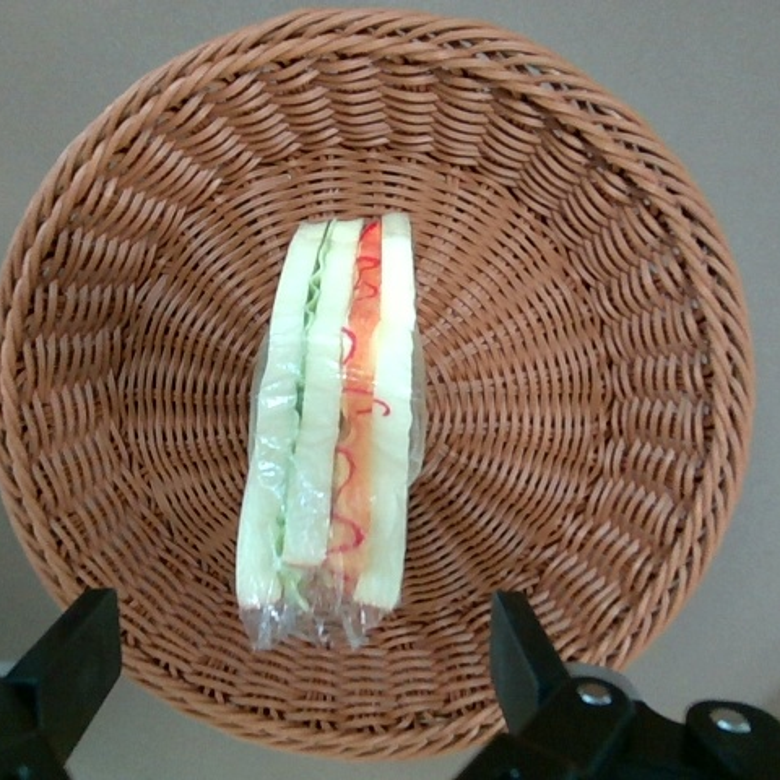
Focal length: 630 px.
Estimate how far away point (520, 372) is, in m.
0.271
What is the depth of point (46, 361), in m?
0.253
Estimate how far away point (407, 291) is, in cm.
21.1
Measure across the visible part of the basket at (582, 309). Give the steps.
Real size ≈ 29.0 cm
Edge pixels: (32, 564), (701, 195)
Size in pixels = √((701 − 32)² + (564 − 195)²) = 764 px
